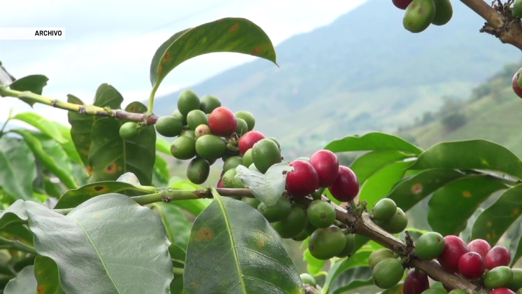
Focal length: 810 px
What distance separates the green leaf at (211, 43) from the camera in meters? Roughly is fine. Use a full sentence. The camera is separated from the green leaf at (211, 43) by 0.41 metres.
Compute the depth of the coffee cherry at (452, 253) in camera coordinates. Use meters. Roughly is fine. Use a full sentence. As far as I can tell, the coffee cherry at (452, 253) is 0.33 metres from the camera.
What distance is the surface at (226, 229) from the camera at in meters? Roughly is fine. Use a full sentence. The distance from the camera to the surface at (226, 229) is 0.31 metres.
